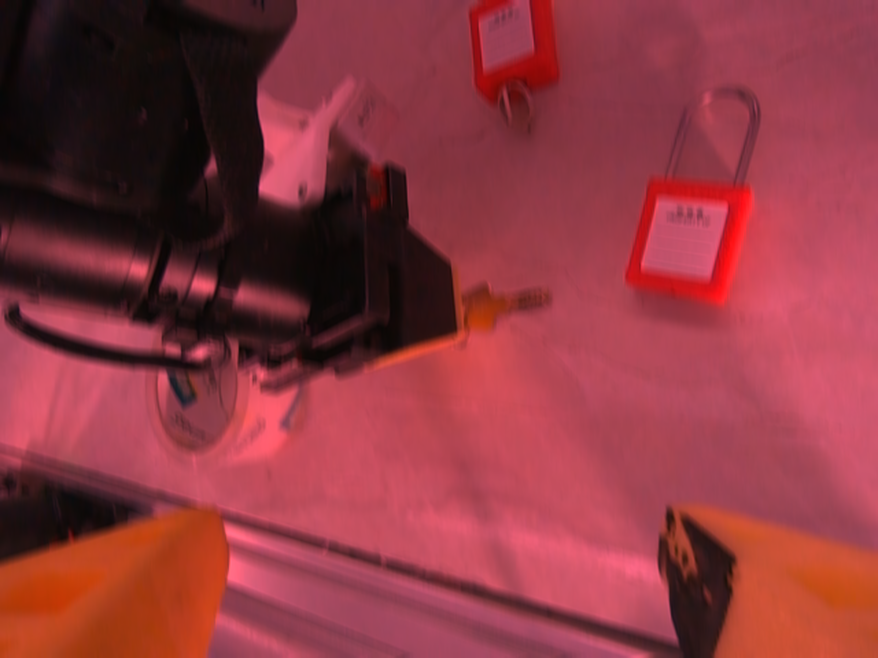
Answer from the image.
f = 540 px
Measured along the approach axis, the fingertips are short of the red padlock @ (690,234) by 14.2 centimetres.
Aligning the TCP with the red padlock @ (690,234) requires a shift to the right.
